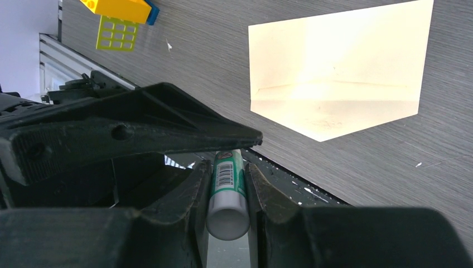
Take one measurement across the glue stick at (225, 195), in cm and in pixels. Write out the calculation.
Actual span ≈ 1.6 cm
Edge pixels: (211, 197), (245, 193)
Span in pixels = √((245 − 211)² + (197 − 193)²) = 34 px
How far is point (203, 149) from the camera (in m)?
0.14
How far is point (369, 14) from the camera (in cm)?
28.7
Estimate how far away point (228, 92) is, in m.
0.40
